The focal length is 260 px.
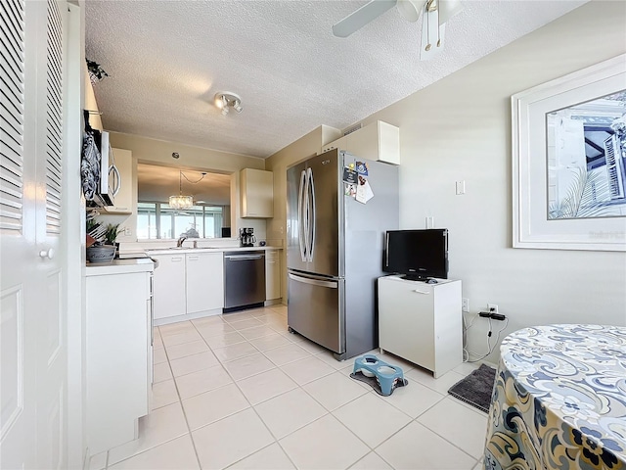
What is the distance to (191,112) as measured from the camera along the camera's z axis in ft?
9.69

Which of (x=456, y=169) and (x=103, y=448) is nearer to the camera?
(x=103, y=448)

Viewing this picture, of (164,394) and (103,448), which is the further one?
(164,394)

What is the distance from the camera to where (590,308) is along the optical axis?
1648 millimetres

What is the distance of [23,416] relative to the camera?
2.00 ft

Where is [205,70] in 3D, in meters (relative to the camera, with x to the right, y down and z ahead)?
(-0.92, -1.41, 2.25)

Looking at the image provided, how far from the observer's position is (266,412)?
1634mm

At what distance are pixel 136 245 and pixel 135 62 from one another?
2.35 m

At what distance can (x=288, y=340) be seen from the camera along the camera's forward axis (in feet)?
9.14

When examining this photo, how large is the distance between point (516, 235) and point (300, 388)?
1.95 m

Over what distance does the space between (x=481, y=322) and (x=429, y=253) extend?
0.72m

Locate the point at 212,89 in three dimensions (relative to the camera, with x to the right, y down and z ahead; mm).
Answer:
(-965, -1398, 2516)

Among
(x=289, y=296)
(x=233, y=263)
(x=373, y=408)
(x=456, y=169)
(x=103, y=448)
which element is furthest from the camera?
(x=233, y=263)

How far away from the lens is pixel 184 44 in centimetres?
194

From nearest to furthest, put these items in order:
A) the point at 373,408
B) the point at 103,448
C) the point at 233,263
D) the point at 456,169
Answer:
the point at 103,448
the point at 373,408
the point at 456,169
the point at 233,263

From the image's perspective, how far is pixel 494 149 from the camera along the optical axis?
207cm

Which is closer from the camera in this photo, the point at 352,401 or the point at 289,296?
the point at 352,401

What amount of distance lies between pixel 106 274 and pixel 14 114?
945 mm

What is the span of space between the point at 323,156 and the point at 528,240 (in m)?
1.74

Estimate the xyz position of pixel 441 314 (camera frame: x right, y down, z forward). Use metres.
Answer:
(0.99, 0.61, 2.01)

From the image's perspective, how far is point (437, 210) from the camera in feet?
7.97

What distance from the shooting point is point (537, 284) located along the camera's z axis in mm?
1878

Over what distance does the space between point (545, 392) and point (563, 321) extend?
65.4 inches
